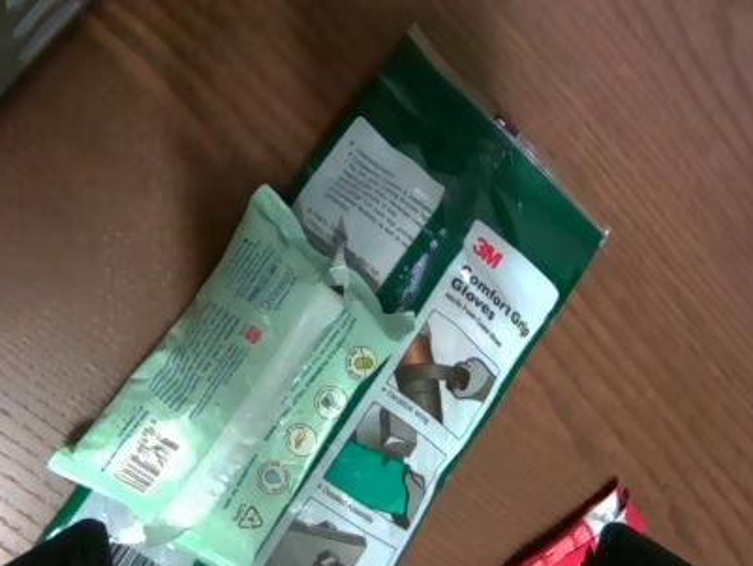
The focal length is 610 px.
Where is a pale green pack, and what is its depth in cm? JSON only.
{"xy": [198, 450], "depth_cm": 21.7}
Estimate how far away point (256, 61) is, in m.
0.248
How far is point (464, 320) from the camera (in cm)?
27.1
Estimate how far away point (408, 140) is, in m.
0.262
